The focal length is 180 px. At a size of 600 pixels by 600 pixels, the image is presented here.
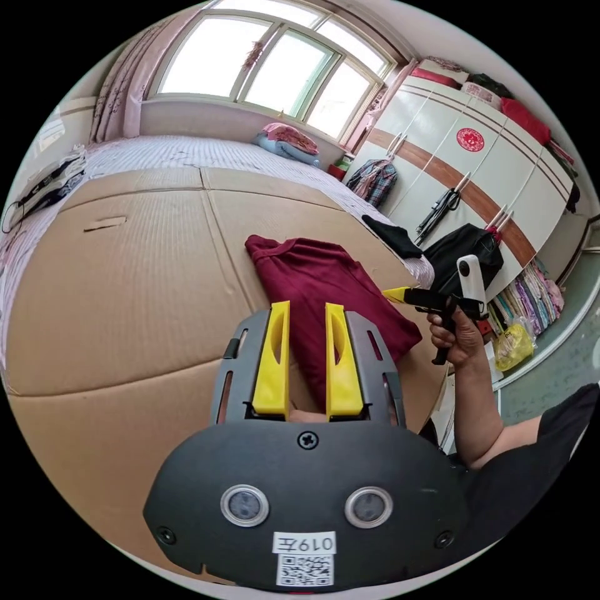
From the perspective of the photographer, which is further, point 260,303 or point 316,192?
point 316,192

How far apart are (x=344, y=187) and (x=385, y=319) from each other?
2.001 meters

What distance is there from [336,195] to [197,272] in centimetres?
145.8

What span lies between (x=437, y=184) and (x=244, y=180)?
2.625 m

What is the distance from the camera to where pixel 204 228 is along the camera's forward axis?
38.3 cm

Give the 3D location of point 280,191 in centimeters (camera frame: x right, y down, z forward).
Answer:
(-11.5, -56.8, 78.0)

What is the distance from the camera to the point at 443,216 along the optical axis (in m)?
1.770

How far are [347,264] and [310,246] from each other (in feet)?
0.365

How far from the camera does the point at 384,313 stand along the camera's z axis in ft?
1.321

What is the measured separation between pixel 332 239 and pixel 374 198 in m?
2.403

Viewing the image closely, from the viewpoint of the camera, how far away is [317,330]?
31.5cm

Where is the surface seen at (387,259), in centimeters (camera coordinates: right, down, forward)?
(40.4, -21.7, 77.1)

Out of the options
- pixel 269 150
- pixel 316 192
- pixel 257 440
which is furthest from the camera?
pixel 269 150

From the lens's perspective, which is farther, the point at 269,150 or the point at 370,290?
the point at 269,150

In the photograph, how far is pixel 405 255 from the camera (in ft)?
3.332

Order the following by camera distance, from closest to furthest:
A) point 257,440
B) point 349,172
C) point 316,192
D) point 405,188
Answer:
point 257,440 < point 316,192 < point 405,188 < point 349,172

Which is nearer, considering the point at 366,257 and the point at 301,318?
the point at 301,318

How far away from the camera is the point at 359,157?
98.64 inches

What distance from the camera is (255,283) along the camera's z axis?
345 mm

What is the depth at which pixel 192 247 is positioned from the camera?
0.331 meters

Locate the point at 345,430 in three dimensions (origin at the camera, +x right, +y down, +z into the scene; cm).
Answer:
(1.5, 4.3, 5.0)

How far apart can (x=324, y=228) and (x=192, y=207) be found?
19.17 inches

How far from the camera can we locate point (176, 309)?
9.49 inches
